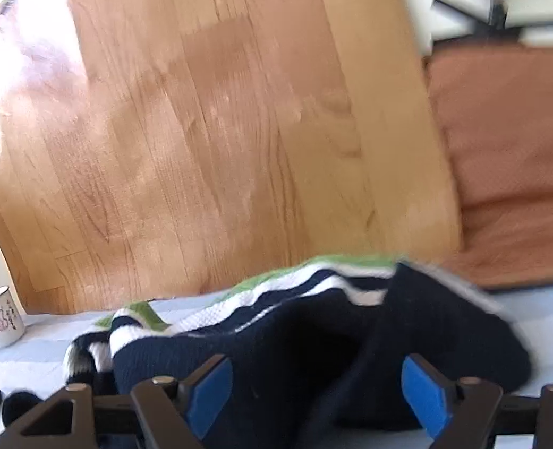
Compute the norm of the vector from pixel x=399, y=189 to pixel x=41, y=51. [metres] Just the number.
0.544
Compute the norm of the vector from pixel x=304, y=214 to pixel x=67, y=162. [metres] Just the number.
0.369
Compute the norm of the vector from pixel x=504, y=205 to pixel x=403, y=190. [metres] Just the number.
0.125
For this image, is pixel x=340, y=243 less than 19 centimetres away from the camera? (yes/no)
No
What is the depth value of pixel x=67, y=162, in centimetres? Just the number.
53.8
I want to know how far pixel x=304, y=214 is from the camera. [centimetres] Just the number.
47.8
